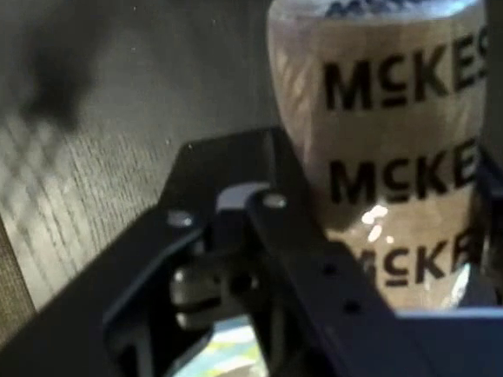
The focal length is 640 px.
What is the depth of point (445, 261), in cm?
14.0
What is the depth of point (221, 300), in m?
0.12
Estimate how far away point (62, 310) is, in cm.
9.4
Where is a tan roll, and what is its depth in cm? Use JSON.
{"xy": [377, 30], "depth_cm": 11.8}
